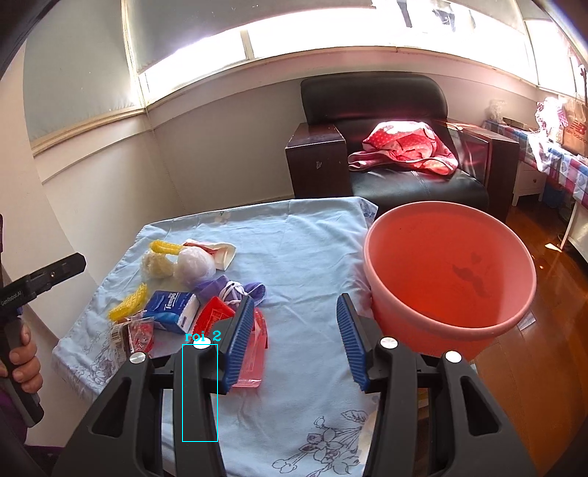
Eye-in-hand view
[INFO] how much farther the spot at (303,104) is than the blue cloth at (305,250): 68.8 centimetres
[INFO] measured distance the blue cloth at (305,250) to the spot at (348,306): 22.8 centimetres
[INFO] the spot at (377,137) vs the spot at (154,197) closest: the spot at (377,137)
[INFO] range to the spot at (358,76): 92.4 centimetres
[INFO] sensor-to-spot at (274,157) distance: 133.3 centimetres
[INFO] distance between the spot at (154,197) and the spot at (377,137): 132.8 centimetres
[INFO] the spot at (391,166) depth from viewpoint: 82.3 centimetres
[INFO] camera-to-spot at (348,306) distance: 10.3 centimetres
